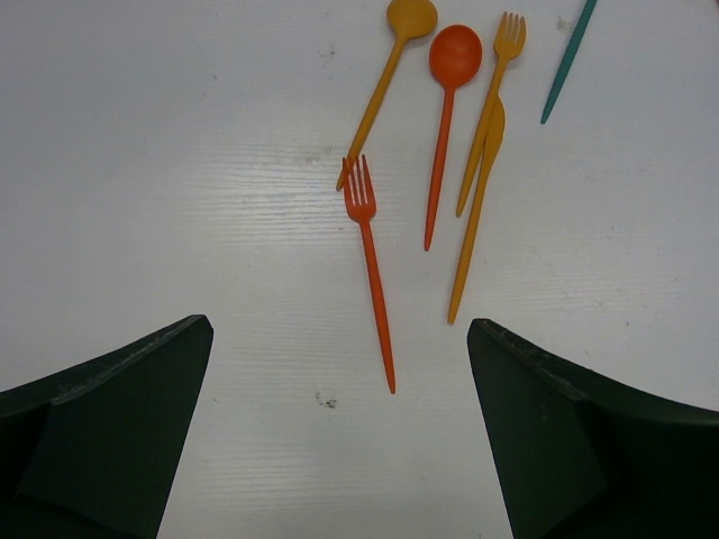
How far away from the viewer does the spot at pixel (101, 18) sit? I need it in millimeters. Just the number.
347
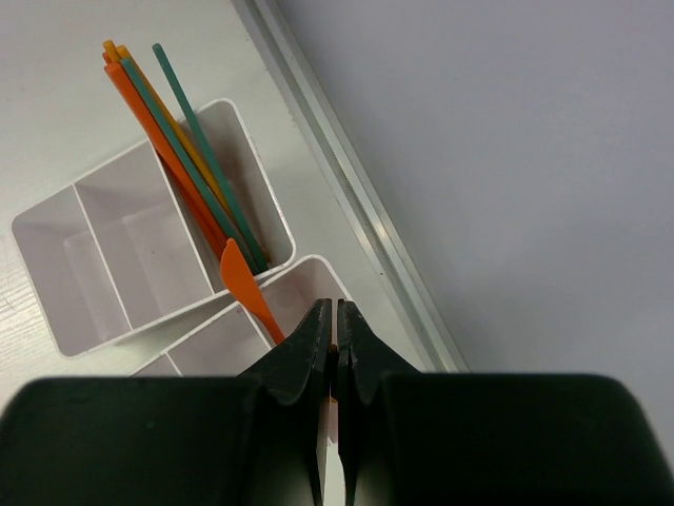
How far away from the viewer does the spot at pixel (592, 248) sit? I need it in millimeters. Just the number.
213
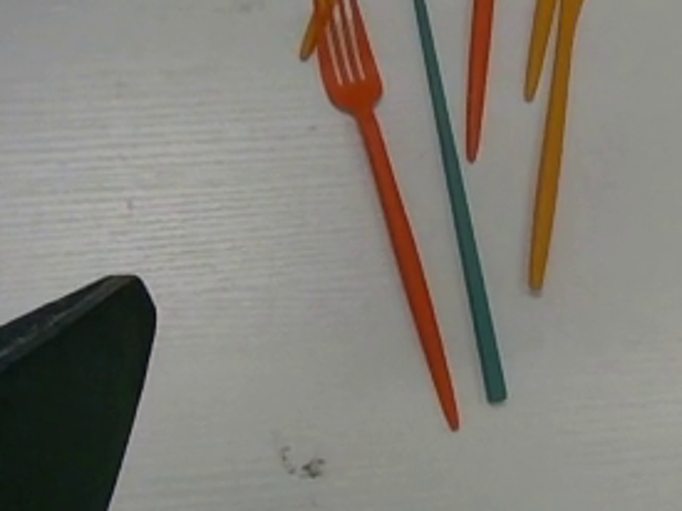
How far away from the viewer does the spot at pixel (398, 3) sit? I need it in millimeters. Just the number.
402
